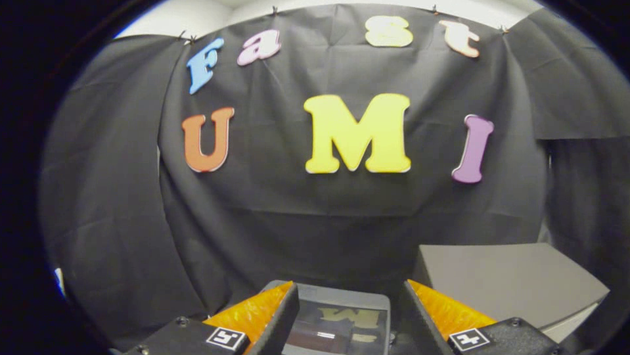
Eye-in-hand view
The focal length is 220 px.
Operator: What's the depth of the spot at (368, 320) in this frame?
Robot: The depth is 40.5 cm.
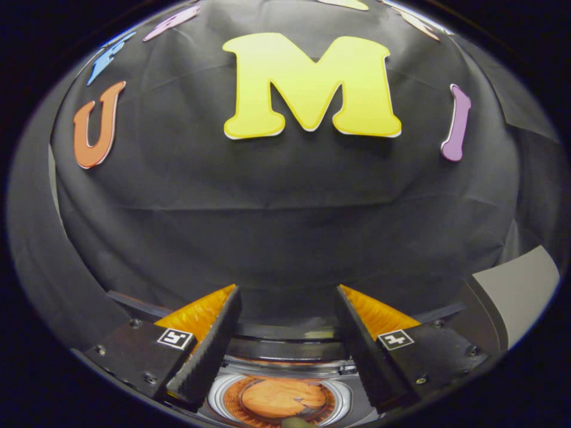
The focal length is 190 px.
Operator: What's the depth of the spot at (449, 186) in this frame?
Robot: The depth is 43.1 cm.
